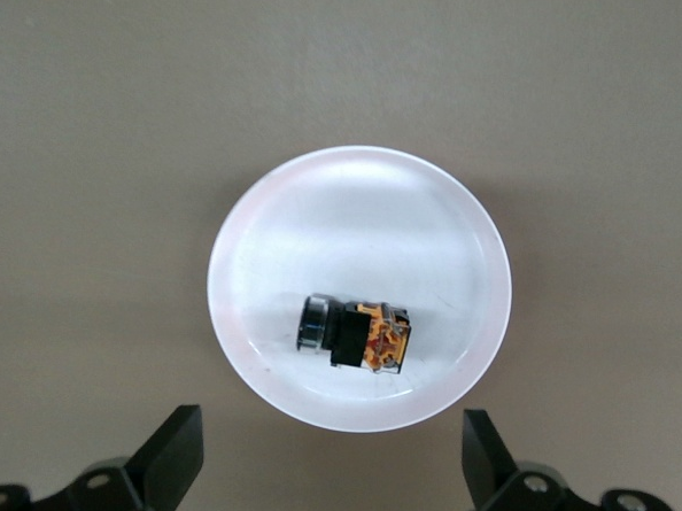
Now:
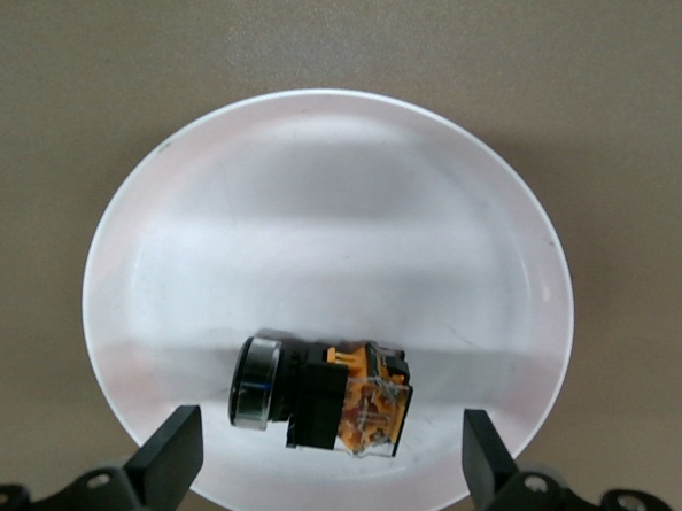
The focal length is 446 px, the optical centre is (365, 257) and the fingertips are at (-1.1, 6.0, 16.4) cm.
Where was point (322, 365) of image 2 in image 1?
[354, 312]
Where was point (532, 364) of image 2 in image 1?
[487, 319]
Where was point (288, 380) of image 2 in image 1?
[334, 322]
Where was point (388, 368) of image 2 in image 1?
[396, 316]
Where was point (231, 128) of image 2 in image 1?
[305, 168]
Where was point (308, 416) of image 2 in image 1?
[345, 344]
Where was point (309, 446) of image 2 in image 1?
[345, 364]
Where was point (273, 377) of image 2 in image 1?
[324, 321]
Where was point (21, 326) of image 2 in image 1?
[158, 288]
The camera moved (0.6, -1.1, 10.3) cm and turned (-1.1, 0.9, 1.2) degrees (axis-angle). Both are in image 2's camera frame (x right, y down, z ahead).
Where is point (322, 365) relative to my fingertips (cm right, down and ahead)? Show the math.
Match in image 1: (354, 312)
Lens distortion: small
Corrected for the turn = (354, 312) rotated by (1.1, -0.9, -1.2) degrees = (348, 304)
Shift in y = 304 − 365 = -61 px
Pixels from centre = 304 − 257 = 47 px
Depth = (focal length × move down − pixels from centre × move ahead) ÷ shift = (446 × (-1.1) − 47 × 10.3) ÷ (-61) = (-490.6 − 484.1) ÷ (-61) = -974.7 ÷ (-61) = 16.0 cm
Right of the camera = (x − centre x) × depth ÷ focal length = (322 − 365) × 16.0 ÷ 446 = -1.5 cm
Down from the camera = (y − centre y) × depth ÷ focal length = (365 − 257) × 16.0 ÷ 446 = 3.9 cm
From the fingertips = (right, down, depth) − fingertips = (-1.5, 3.9, 16.0) − (-1.1, 6.0, 16.4) = (-0.4, -2.1, -0.4) cm
If I closed now, would that point be between the fingertips? no
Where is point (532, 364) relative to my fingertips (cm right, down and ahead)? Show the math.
Match in image 1: (487, 319)
Lens distortion: small
Corrected for the turn = (487, 319) rotated by (1.1, -0.9, -1.2) degrees = (480, 308)
Shift in y = 308 − 364 = -56 px
Pixels from centre = 308 − 257 = 51 px
Depth = (focal length × move down − pixels from centre × move ahead) ÷ shift = (446 × (-1.1) − 51 × 10.3) ÷ (-56) = (-490.6 − 525.3) ÷ (-56) = -1015.9 ÷ (-56) = 18.1 cm
Right of the camera = (x − centre x) × depth ÷ focal length = (532 − 365) × 18.1 ÷ 446 = 6.8 cm
Down from the camera = (y − centre y) × depth ÷ focal length = (364 − 257) × 18.1 ÷ 446 = 4.3 cm
From the fingertips = (right, down, depth) − fingertips = (6.8, 4.3, 18.1) − (-1.1, 6.0, 16.4) = (7.9, -1.7, 1.7) cm
If I closed now, would that point be between the fingertips? no
